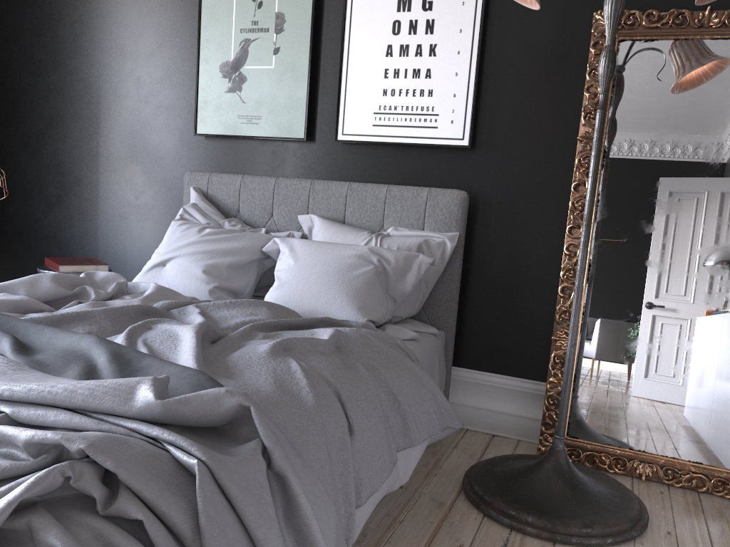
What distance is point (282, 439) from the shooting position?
5.07 feet

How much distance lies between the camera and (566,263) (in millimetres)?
3091

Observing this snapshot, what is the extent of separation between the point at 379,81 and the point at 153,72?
5.23 feet

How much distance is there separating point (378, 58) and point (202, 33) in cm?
118

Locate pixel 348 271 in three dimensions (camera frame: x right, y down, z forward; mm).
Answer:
(-75, -67, 2937)

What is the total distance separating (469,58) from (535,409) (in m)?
1.87

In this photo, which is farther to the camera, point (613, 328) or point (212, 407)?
point (613, 328)

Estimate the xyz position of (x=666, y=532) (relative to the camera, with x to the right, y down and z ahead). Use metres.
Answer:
(1.20, 0.98, 2.51)

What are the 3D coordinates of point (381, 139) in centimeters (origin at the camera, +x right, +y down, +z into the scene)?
(9, -81, 350)

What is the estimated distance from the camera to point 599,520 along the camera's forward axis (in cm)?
244

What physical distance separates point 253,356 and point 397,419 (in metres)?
0.61

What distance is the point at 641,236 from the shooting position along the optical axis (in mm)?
2990

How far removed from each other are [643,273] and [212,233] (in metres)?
2.16

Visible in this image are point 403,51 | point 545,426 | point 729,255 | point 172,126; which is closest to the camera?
point 729,255

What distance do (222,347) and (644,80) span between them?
230 centimetres

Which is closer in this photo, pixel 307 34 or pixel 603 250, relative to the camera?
pixel 603 250

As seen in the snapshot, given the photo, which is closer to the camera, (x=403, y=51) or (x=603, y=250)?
(x=603, y=250)

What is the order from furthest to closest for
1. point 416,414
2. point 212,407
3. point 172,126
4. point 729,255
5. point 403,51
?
point 172,126 > point 403,51 > point 729,255 > point 416,414 > point 212,407

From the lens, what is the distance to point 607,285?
10.0 feet

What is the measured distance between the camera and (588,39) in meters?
3.09

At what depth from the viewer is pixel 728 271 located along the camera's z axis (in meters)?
2.86

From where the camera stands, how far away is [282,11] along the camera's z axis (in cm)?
364

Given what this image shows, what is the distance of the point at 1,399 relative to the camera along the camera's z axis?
146 centimetres
